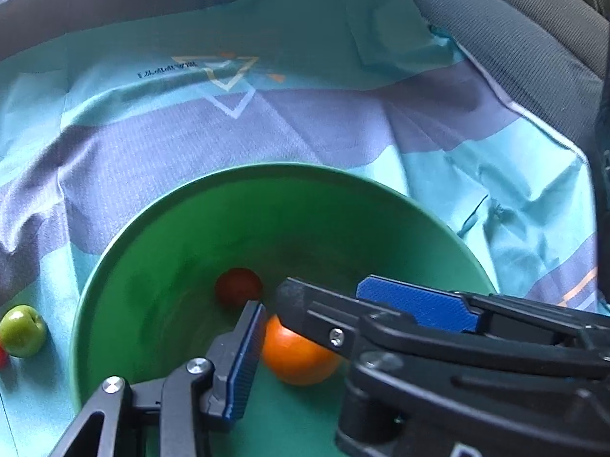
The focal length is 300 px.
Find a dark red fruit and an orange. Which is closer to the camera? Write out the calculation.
Dark red fruit: pixel (238, 287), depth ≈ 17.2 cm
Orange: pixel (296, 357), depth ≈ 13.8 cm
Comparison: 13.8 < 17.2
Closer to the camera: orange
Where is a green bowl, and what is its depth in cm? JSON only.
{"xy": [138, 301], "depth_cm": 13.1}
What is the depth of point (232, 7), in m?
0.377
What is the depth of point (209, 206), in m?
0.153
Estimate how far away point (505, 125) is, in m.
0.432
